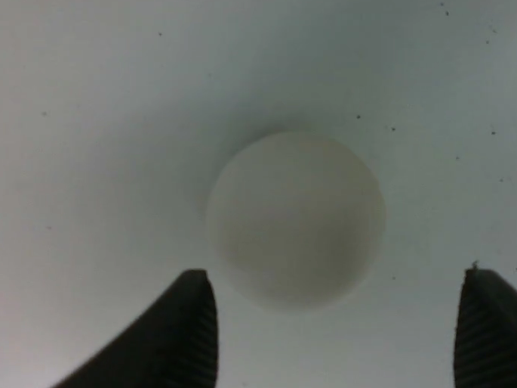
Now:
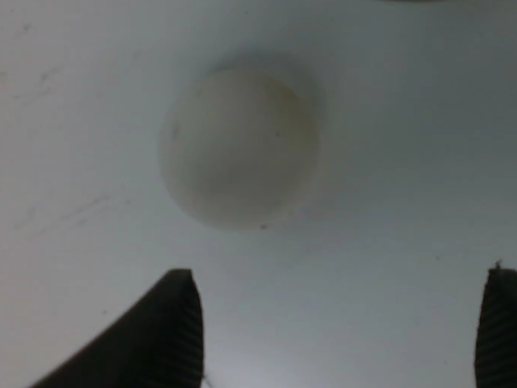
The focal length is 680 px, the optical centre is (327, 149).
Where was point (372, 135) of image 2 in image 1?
out of view
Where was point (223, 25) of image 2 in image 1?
out of view
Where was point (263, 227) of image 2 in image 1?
out of view
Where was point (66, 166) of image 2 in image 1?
out of view
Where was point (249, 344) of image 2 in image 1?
out of view
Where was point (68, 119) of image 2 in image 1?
out of view
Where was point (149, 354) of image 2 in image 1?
on the gripper
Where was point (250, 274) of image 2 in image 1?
out of view
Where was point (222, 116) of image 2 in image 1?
out of view
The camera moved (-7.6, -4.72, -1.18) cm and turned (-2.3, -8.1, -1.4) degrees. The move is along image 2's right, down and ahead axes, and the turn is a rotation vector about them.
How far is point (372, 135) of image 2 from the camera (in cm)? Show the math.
Match in image 1: out of view, so can't triangulate
Depth ≈ 19.0 cm
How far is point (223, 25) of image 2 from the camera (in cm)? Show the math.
Match in image 1: out of view, so can't triangulate
Depth ≈ 19.3 cm
